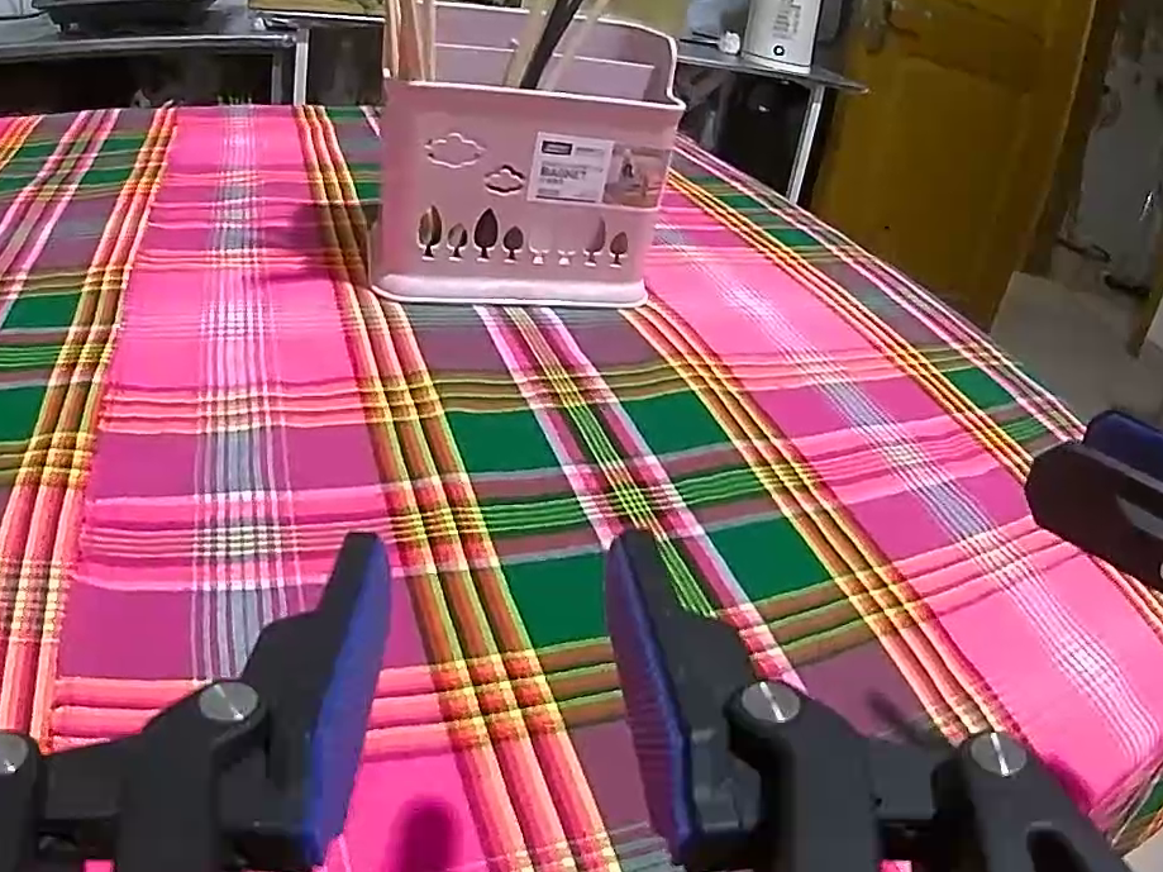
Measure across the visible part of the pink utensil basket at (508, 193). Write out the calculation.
Actual size ~ 14.0 cm
Edges: (381, 149), (668, 171)
Apparent size = sqrt((668 - 381)**2 + (171 - 149)**2) = 288 px
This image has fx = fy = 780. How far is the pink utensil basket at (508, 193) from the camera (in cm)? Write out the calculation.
Distance = focal length * actual size / apparent size = 780 * 14.0 / 288 = 37.9 cm
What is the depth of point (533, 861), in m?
0.153
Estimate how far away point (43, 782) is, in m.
0.062
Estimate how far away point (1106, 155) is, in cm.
277.6
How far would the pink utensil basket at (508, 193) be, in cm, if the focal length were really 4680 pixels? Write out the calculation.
Distance = focal length * actual size / apparent size = 4680 * 14.0 / 288 = 227.5 cm
